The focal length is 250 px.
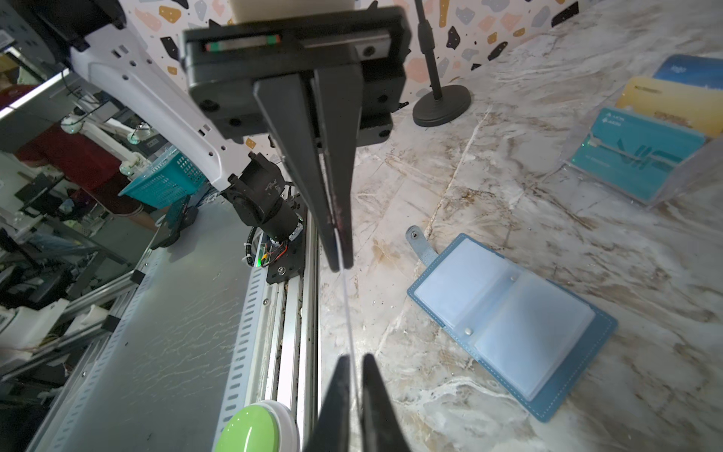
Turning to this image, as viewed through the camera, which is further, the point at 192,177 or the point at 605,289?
the point at 192,177

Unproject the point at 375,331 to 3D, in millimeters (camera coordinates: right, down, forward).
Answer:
(23, 121, 301)

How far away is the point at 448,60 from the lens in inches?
23.87

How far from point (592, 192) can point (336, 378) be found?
35.5 centimetres

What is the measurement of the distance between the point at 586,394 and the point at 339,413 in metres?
0.238

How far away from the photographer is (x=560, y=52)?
18.26 inches

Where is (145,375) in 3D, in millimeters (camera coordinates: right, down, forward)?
(-356, 241, 426)

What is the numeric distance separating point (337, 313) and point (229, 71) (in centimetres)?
29.4

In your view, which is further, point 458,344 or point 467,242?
point 467,242

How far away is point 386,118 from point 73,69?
1.174 ft

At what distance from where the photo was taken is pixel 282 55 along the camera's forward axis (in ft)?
0.337

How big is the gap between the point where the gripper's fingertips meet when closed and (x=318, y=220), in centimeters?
5.6

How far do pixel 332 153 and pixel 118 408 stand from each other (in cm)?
56.7

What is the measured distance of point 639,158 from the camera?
25.6 centimetres

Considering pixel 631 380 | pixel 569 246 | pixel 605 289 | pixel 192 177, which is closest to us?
pixel 631 380

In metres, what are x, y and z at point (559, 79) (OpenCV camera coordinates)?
(0.341, -0.226, 0.424)

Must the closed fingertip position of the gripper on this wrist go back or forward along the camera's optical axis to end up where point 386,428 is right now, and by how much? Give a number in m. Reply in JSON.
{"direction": "back", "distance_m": 0.032}

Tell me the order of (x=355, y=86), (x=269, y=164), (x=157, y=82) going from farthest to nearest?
(x=269, y=164), (x=157, y=82), (x=355, y=86)

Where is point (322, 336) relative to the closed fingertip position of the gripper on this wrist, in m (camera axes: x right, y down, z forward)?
(-0.042, 0.087, 0.234)

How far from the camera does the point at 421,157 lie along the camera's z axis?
0.459 meters

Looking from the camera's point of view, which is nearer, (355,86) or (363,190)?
(355,86)

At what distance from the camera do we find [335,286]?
0.366 metres

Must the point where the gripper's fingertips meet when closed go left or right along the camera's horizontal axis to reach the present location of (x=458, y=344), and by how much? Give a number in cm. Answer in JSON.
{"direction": "right", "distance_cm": 10.3}

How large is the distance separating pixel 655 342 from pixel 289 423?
0.335 metres

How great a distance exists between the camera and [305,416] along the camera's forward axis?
0.277 m

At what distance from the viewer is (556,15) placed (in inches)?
22.27

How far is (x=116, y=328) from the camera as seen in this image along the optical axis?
55.7 cm
